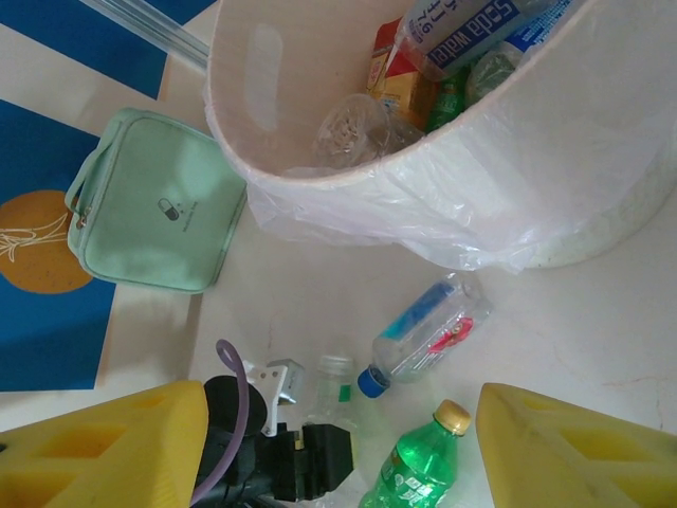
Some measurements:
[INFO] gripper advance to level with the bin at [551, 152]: 91 mm
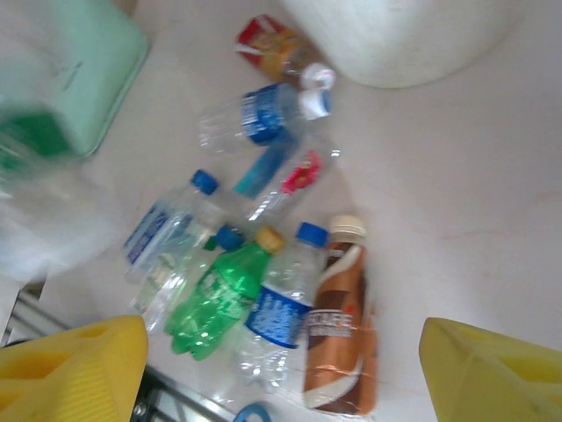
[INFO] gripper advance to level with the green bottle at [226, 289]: 194 mm
